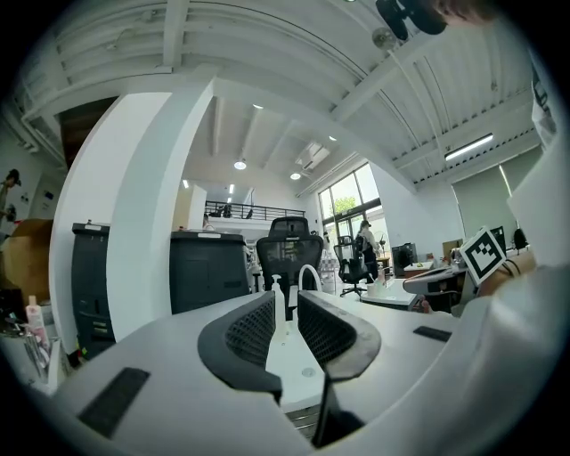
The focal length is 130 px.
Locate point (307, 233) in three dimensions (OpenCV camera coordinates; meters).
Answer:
(0.176, 0.055, 1.057)

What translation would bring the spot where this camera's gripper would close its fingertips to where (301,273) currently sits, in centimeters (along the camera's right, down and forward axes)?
(6.9, 17.4, 51.7)

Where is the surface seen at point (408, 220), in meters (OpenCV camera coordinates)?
(4.058, -0.214, 3.552)

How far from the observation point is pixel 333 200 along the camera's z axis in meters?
6.594

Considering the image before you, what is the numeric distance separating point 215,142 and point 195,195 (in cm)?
494.2

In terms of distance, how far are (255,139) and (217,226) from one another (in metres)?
4.044

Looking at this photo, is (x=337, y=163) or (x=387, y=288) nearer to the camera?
(x=387, y=288)

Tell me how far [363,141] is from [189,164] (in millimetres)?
6587

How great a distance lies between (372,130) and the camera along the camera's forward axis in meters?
1.661

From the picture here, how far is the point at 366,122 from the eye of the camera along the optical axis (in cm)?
152.9

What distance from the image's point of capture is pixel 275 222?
1.033 meters

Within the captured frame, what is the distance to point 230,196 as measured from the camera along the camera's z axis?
19.986 feet

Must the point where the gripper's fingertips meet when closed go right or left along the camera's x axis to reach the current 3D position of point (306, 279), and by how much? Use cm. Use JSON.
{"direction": "right", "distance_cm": 16.6}

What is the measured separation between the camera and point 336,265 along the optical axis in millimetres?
3141

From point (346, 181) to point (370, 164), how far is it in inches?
57.03

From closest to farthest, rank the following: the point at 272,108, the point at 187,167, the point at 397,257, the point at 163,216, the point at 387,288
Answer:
the point at 163,216, the point at 387,288, the point at 272,108, the point at 397,257, the point at 187,167

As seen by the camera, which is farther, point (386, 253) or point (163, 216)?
point (386, 253)

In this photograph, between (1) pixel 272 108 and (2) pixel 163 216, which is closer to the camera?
(2) pixel 163 216

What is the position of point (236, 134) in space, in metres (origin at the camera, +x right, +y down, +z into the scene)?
(-2.100, -3.985, 4.922)

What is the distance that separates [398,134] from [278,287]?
2932 millimetres

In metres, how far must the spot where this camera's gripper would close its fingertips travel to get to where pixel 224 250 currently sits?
0.810

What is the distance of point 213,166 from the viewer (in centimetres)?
549.9

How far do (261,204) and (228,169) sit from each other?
233.4 cm

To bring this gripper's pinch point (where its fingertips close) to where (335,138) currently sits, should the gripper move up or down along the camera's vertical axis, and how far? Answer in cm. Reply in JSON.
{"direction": "up", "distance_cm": 128.0}

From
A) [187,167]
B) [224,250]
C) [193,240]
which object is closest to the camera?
[193,240]

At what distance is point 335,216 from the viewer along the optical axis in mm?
6401

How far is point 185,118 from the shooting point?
0.526m
